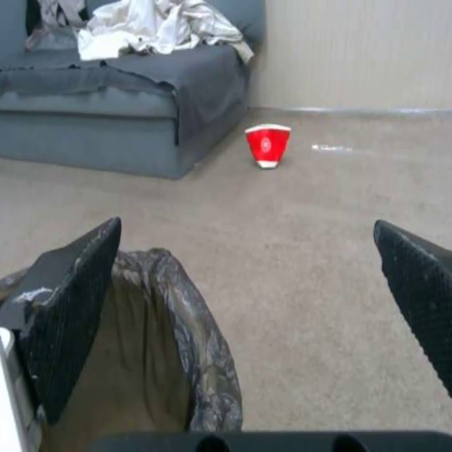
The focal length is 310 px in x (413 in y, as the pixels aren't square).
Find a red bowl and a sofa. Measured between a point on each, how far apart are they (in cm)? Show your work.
Red bowl: pixel (268, 144), depth ≈ 103.8 cm
Sofa: pixel (100, 118), depth ≈ 108.4 cm
Difference in the image plane ≈ 59.0 cm
Depth difference = 108.4 - 103.8 = 4.6 cm
Total distance = √(difference in the image plane² + depth difference²) = √(59.0² + 4.6²) = 59.2 cm
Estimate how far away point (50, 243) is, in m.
0.852
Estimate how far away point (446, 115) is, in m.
1.288
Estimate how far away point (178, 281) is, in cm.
24.5
